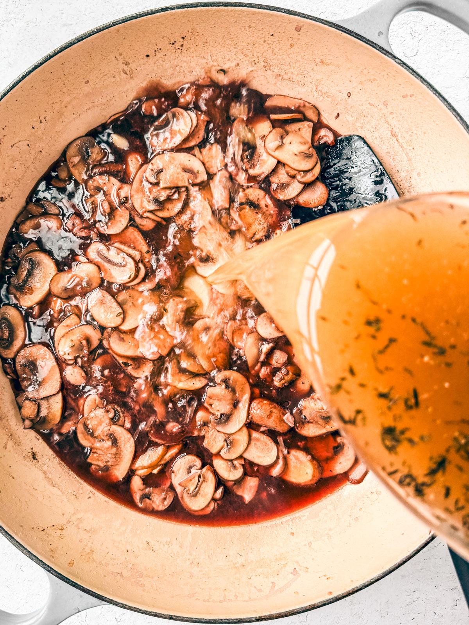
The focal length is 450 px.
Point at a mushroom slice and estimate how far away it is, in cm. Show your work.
Pixel: (228, 401)
Opposite edges: (226, 433), (230, 371)
Span in pixels = √((230 − 226)² + (433 − 371)²) = 62 px
Real span ≈ 3.7 cm
Depth = focal length × real span / span in pixels = 450 × 3.7 / 62 = 26.9 cm
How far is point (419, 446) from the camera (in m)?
0.185
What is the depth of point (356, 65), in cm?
27.7
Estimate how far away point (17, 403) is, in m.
0.284
